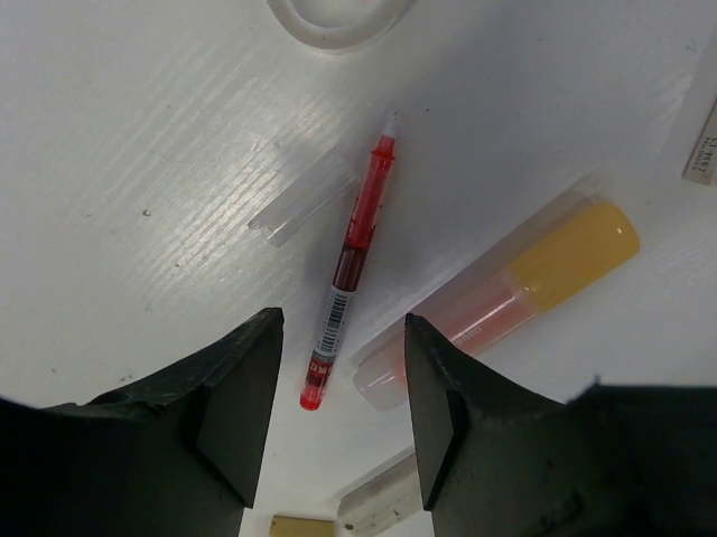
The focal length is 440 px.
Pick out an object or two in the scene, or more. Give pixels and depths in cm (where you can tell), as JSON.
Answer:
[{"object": "orange marker", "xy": [527, 274], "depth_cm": 15.7}, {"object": "white table", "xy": [134, 134], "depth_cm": 15.5}, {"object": "clear tape ring", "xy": [336, 17]}, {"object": "red pen", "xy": [353, 263], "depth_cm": 16.4}]

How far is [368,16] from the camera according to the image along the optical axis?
0.451ft

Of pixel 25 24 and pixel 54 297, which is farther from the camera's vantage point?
pixel 54 297

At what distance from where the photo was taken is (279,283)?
0.572 ft

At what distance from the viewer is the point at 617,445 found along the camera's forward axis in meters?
0.035

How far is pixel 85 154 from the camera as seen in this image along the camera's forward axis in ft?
0.516

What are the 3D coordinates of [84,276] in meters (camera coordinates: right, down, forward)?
(-0.110, 0.002, 0.175)

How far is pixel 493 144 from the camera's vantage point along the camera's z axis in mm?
155

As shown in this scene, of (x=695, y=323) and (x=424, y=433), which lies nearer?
(x=424, y=433)

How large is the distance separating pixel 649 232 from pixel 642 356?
55 millimetres

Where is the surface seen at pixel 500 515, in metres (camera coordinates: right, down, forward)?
(0.020, 0.034, 0.060)

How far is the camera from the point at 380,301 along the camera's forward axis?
17.7 centimetres

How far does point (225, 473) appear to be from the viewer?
0.288ft

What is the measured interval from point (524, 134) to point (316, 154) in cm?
7.3

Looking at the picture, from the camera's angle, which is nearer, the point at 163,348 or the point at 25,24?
the point at 25,24

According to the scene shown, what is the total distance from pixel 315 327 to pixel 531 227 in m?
0.093

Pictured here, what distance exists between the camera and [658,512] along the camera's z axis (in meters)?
0.031

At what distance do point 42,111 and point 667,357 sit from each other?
0.261 m
